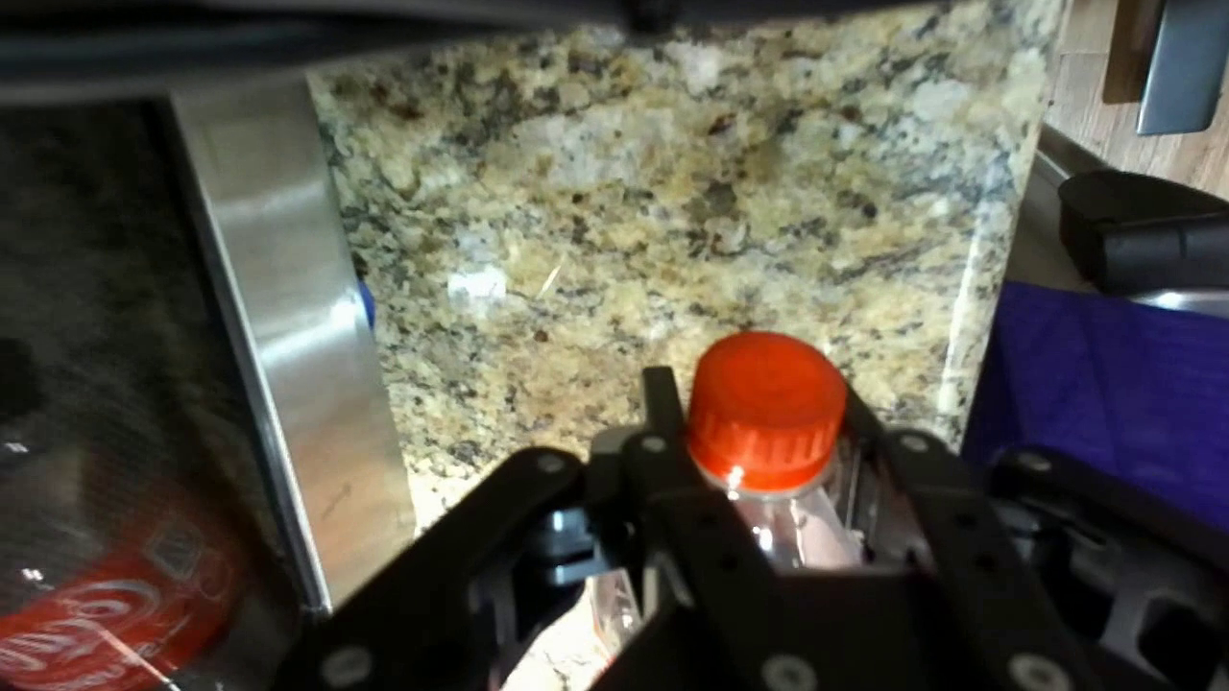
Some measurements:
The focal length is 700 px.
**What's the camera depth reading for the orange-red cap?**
In camera coordinates, the orange-red cap has a depth of 13.5 cm.

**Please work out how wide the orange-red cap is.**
The orange-red cap is roughly 2.9 cm across.

